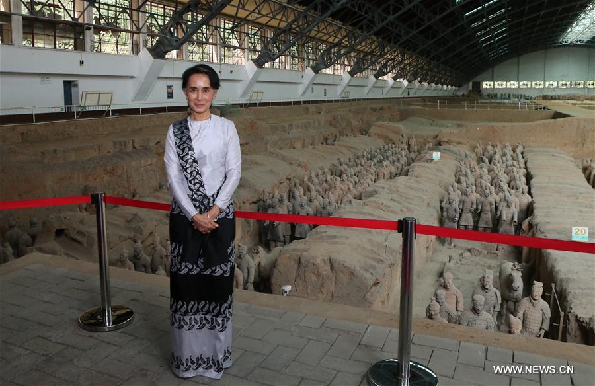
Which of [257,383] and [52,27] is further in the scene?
[52,27]

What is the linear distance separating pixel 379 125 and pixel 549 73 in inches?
1736

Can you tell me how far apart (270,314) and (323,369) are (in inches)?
32.5

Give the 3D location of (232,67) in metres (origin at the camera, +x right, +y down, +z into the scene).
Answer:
(-2.83, -5.47, 21.88)

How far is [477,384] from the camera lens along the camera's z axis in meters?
2.70

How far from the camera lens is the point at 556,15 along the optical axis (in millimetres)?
38938

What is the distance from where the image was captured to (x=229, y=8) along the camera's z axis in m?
21.3

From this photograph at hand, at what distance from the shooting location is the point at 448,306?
595 centimetres

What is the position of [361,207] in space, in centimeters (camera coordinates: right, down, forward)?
(114, 27, 898)

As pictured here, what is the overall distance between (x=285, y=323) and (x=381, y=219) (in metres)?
5.28

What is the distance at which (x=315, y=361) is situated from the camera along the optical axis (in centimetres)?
296

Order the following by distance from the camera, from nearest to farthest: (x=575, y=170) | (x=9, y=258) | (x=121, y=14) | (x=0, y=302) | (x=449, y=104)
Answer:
(x=0, y=302) < (x=9, y=258) < (x=575, y=170) < (x=121, y=14) < (x=449, y=104)

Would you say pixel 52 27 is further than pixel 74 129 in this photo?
Yes

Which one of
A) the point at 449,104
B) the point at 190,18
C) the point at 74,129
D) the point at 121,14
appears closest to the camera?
the point at 74,129

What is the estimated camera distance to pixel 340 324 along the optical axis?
3449mm

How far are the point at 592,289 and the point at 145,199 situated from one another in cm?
776

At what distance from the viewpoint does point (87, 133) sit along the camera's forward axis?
457 inches

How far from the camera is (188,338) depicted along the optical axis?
2730 millimetres

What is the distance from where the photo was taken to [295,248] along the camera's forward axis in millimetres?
6699

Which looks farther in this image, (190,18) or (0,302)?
(190,18)

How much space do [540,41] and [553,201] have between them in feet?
161

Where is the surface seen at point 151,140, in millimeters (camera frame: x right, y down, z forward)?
(-3518, -1268, 12148)

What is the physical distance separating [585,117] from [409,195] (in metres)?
10.9
